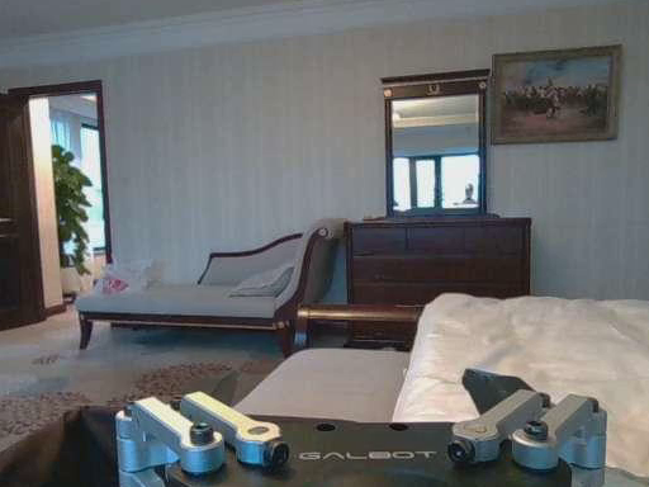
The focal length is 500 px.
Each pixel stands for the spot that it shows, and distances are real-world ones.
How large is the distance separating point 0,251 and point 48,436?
4.32 metres

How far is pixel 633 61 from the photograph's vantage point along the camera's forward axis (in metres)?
3.26

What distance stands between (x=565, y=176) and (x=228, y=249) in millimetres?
2515

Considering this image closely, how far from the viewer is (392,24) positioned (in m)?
3.59

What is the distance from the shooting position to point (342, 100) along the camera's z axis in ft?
12.15

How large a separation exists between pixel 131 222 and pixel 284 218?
133.6 centimetres

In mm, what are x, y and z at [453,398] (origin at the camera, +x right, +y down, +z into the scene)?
(193, 233, 739)

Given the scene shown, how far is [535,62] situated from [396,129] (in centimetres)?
101.7

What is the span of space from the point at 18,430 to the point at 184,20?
3.14 m

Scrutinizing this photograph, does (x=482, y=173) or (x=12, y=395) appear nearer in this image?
(x=12, y=395)

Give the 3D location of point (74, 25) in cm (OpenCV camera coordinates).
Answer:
(-199.7, -173.3, 402.3)

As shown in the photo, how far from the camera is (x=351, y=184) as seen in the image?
3.72 meters

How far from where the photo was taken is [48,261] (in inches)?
182.13

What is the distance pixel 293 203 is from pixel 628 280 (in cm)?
240.0

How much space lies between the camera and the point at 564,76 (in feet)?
11.00

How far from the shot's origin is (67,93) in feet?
13.85

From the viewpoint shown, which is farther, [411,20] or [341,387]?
[411,20]

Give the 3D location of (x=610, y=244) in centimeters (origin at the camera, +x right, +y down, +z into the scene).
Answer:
(192.2, 0.5, 333.9)

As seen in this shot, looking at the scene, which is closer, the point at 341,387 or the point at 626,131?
the point at 341,387

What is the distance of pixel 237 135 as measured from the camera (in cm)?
390.5

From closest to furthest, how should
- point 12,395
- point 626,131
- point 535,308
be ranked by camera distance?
point 535,308 < point 12,395 < point 626,131

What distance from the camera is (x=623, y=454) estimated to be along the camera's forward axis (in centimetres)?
59.6

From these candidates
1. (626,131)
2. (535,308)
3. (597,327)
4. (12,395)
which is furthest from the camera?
(626,131)
